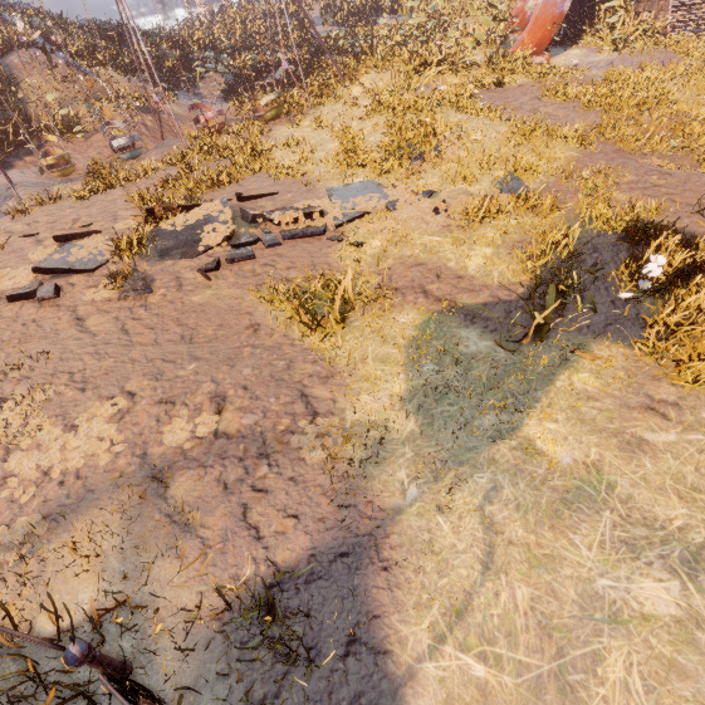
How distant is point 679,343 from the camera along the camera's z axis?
5221mm

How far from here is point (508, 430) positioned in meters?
4.73

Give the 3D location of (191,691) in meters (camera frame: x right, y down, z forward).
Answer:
(-1.33, 2.80, 3.21)

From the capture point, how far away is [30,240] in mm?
11124

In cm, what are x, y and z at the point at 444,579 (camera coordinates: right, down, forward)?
(84, 209, 363)

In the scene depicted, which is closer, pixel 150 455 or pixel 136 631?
pixel 136 631

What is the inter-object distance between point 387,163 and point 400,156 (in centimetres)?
83

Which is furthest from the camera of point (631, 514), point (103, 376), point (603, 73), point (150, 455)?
point (603, 73)

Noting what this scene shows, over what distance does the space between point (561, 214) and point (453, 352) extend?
16.0ft

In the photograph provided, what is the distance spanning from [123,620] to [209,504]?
1.22 metres

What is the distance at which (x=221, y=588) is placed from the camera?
3.72 meters

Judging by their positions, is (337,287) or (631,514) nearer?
(631,514)

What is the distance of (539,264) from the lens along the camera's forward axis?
6869mm

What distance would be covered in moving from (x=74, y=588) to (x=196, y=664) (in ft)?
5.06

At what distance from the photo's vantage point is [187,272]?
29.2ft

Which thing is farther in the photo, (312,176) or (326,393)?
(312,176)

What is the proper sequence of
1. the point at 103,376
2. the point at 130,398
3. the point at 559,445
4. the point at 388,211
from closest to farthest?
1. the point at 559,445
2. the point at 130,398
3. the point at 103,376
4. the point at 388,211

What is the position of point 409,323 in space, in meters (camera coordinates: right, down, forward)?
(0.91, -0.46, 6.51)

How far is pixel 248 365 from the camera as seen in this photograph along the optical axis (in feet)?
20.2

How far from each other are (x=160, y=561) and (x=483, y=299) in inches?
225

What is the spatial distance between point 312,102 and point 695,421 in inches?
754

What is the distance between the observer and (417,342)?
599 centimetres

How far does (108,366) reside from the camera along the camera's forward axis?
629cm
